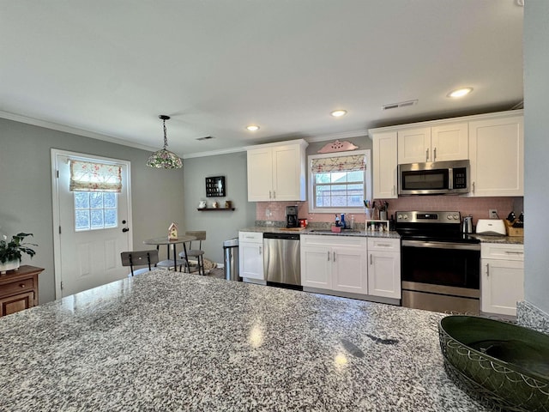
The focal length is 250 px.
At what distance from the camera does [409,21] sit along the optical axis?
1.44 m

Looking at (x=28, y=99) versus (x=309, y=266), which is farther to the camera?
(x=309, y=266)

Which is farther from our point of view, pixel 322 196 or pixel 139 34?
pixel 322 196

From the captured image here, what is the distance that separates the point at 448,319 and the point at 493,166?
9.60 ft

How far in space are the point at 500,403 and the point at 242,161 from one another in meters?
4.44

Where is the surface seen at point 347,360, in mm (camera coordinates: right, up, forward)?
(201, -424, 687)

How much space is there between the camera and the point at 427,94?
2406mm

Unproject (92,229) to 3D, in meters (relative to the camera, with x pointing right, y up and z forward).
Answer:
(-2.61, -0.34, 3.59)

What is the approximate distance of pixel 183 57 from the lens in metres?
1.75

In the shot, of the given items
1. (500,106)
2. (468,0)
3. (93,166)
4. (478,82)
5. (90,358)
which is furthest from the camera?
(93,166)

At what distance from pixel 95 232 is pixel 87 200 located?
471mm

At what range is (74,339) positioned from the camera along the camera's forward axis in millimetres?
815

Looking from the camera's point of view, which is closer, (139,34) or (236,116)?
(139,34)

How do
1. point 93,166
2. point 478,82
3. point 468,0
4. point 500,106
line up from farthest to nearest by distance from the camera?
point 93,166
point 500,106
point 478,82
point 468,0

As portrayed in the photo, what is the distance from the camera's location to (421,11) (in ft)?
4.48

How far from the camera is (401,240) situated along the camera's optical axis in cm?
290

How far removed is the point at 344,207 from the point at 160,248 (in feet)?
11.2

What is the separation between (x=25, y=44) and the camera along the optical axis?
1581 mm

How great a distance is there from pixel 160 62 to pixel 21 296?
2560 mm

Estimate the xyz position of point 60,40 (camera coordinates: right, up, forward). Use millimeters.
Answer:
(-1331, 1027, 1560)

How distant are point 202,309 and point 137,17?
1.58 meters

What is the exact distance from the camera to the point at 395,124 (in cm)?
329

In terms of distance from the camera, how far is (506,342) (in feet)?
2.10
